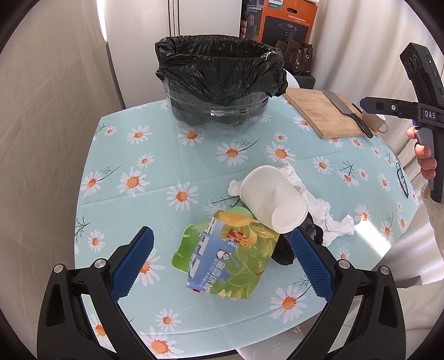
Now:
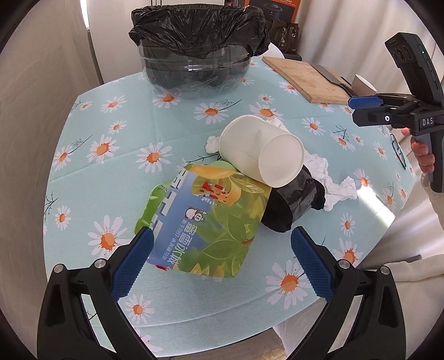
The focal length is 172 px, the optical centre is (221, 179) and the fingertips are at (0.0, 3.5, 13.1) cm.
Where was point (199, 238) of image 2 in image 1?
[226, 272]
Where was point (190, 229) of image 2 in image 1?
[220, 266]
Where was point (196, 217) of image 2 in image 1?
[224, 257]
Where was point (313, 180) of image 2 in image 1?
[313, 226]
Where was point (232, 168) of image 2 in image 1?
[250, 215]
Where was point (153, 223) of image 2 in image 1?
[193, 260]
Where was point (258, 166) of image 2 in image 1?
[271, 219]
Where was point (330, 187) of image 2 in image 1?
[330, 226]
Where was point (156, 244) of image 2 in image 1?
[195, 275]
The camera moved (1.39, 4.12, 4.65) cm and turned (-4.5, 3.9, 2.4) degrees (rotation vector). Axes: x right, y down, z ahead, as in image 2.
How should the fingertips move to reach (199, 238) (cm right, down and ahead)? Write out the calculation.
Match in image 1: (226, 272)
Lens distortion: too large to triangulate
Depth ≈ 12.1 cm
Right of the camera ≈ -1.6 cm
Down from the camera ≈ 4.4 cm
Offset = (right, down, depth) − fingertips = (-1.6, 4.4, 12.1) − (0.0, 3.5, 13.1) = (-1.6, 0.9, -1.0) cm
Between the fingers? yes
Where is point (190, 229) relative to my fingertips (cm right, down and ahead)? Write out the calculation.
Match in image 1: (220, 266)
Lens distortion: small
Corrected for the turn = (220, 266) rotated by (4.5, -3.9, -2.4) degrees = (212, 250)
Shift in x = 212 − 190 = 22 px
Pixels from centre = 212 − 221 = -9 px
Depth = (focal length × move right − pixels from centre × move ahead) ÷ shift = (172 × 1.39 − (-9) × 4.65) ÷ 22 = (239.08 − (-41.85)) ÷ 22 = 280.93 ÷ 22 = 12.8 cm
Right of the camera ≈ -2.4 cm
Down from the camera ≈ 3.9 cm
Offset = (right, down, depth) − fingertips = (-2.4, 3.9, 12.8) − (0.0, 3.5, 13.1) = (-2.4, 0.4, -0.3) cm
Between the fingers? maybe
